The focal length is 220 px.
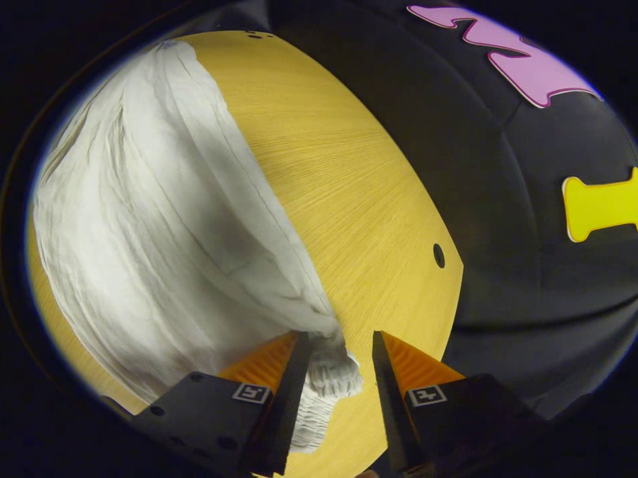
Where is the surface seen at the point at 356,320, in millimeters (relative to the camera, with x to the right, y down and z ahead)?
(37, 95, 201)

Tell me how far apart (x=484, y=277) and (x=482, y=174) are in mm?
330

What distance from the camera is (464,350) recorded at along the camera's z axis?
0.418 metres

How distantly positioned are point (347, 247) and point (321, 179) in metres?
0.095

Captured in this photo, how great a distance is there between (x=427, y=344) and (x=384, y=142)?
0.443 meters

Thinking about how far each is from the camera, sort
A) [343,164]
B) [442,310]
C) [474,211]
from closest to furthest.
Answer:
1. [343,164]
2. [442,310]
3. [474,211]

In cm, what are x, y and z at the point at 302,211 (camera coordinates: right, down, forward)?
(-1.7, -3.1, 20.7)

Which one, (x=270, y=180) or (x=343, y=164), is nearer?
(x=270, y=180)

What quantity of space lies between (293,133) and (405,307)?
299 mm

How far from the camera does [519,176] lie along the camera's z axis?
0.830ft

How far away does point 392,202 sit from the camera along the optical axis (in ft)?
1.047

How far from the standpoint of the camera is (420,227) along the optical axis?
0.356m

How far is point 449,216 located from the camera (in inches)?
17.02

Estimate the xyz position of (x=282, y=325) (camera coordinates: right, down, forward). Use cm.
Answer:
(-2.9, 7.4, 14.8)

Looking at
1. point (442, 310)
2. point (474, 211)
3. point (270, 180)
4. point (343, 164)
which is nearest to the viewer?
point (270, 180)

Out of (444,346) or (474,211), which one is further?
(474,211)

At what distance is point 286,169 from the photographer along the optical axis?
0.213m

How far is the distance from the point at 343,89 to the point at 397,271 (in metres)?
0.467

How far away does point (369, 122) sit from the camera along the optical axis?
0.384 metres

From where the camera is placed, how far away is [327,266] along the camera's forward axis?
0.203m

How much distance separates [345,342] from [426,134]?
1.421 ft

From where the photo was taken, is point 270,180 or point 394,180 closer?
point 270,180

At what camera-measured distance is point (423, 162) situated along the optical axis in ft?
1.290
